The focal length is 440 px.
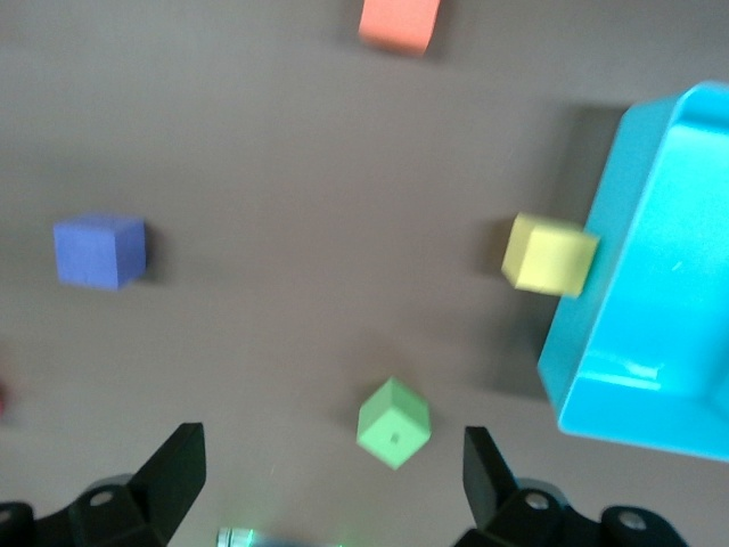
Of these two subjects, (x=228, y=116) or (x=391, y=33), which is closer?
(x=391, y=33)

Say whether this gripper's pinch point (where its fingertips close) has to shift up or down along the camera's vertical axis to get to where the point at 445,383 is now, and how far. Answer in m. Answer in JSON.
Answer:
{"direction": "down", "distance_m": 0.072}

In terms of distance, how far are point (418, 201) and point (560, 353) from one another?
21.7cm

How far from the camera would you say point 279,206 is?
0.47 m

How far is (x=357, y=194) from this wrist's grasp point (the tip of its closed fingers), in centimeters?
33.4

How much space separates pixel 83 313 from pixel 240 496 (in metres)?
0.32

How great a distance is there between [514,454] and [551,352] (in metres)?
0.17

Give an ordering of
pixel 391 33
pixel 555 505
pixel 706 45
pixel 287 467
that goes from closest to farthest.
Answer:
pixel 555 505
pixel 391 33
pixel 706 45
pixel 287 467

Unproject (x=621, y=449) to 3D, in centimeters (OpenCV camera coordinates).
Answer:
(32.5, 22.3, 55.8)

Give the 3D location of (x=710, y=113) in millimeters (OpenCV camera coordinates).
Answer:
(301, -142, 384)

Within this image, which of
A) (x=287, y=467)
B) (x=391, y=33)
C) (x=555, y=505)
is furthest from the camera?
(x=287, y=467)

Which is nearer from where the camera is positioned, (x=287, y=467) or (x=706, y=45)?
(x=706, y=45)

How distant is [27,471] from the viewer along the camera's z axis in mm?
610

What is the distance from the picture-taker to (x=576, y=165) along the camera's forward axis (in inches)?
17.57

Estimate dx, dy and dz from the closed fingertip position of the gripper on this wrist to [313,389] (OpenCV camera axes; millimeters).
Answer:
(-56, 82, 383)

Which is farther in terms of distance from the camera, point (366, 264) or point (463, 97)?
point (366, 264)

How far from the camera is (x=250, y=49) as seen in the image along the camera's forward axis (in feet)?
1.39

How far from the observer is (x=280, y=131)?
0.45 meters

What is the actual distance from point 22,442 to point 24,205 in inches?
13.24

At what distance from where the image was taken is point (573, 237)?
1.351 feet

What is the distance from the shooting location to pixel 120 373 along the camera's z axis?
55.1 centimetres

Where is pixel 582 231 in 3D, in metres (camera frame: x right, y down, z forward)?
(0.219, -0.044, 0.447)

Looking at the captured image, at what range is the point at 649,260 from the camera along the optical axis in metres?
0.47

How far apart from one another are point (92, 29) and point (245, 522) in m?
0.63

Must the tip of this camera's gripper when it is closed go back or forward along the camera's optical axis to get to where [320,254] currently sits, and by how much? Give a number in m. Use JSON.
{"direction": "forward", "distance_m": 0.325}

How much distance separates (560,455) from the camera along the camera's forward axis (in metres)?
0.56

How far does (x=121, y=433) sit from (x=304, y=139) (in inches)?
18.02
